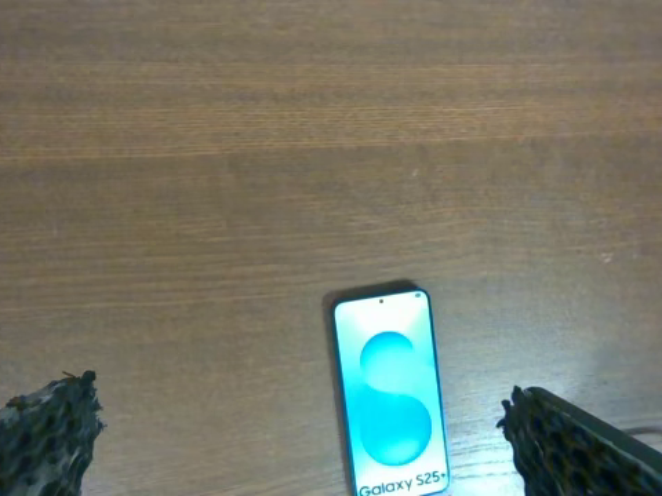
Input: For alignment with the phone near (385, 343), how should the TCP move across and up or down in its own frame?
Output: 5.5 centimetres to the right; 13.5 centimetres down.
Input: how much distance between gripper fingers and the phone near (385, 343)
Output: Roughly 24.3 centimetres.
